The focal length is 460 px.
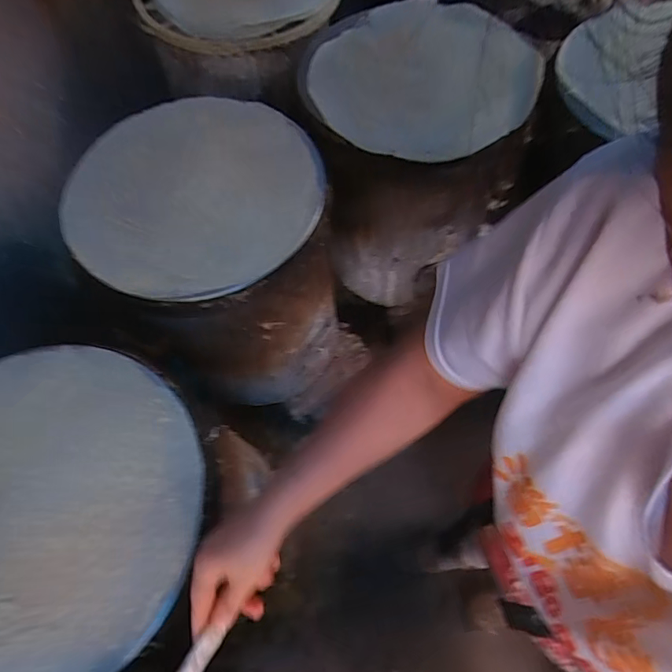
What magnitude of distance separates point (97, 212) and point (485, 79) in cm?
61.6

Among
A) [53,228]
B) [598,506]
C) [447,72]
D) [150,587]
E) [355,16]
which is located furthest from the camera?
[53,228]

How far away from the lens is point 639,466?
0.23 meters

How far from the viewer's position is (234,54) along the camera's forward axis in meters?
0.85

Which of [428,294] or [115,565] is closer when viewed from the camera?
[115,565]

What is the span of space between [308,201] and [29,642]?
601 mm

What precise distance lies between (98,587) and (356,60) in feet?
2.60

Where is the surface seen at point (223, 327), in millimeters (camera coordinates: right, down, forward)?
(-169, -12, 689)

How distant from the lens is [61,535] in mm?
453

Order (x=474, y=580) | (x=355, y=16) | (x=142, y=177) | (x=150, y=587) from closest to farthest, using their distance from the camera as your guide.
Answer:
(x=150, y=587) < (x=142, y=177) < (x=355, y=16) < (x=474, y=580)

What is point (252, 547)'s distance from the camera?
16.04 inches

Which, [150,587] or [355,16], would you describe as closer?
[150,587]

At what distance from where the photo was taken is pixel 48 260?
977 mm

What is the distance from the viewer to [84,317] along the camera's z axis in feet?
3.27

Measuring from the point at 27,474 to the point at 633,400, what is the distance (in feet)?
1.80

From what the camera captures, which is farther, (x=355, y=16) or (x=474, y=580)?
(x=474, y=580)

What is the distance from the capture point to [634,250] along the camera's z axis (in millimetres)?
201

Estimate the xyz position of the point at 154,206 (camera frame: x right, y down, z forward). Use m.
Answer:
(-0.258, -0.183, 0.655)

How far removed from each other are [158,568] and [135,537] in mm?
39

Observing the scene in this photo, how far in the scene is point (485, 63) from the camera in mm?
737

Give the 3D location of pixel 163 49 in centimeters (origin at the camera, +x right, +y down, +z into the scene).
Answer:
(-33.7, -55.6, 90.6)

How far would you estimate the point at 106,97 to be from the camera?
971 mm

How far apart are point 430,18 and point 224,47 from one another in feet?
1.21
